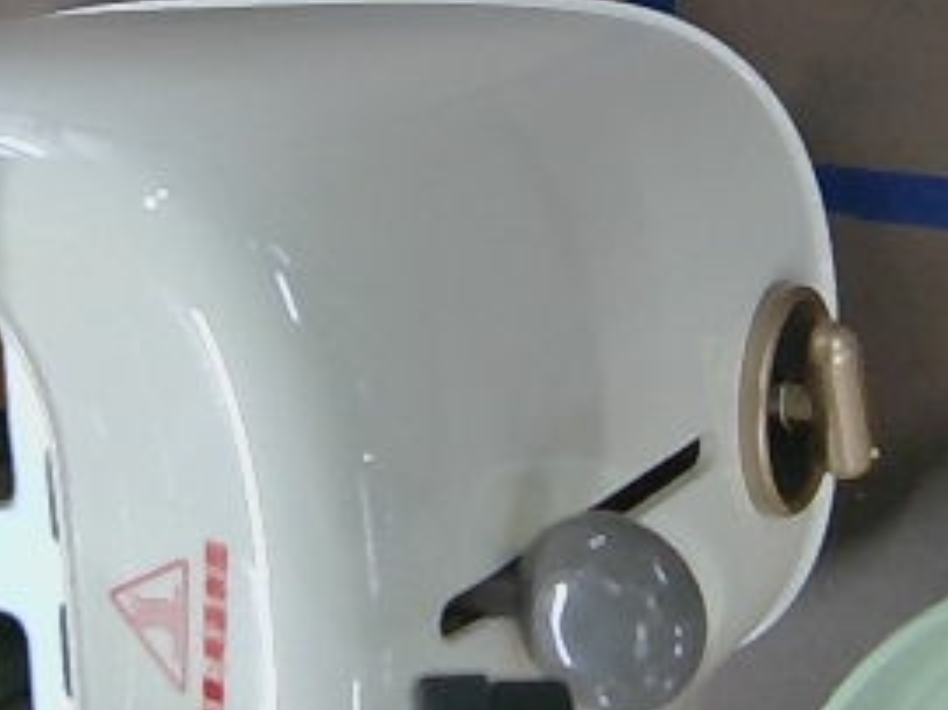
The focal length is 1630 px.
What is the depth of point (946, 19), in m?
0.294
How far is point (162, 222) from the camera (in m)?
0.192
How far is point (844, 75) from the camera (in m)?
0.306
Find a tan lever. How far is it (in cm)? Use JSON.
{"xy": [820, 400], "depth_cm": 27.0}
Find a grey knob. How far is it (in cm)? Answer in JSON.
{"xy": [613, 613], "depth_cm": 18.7}
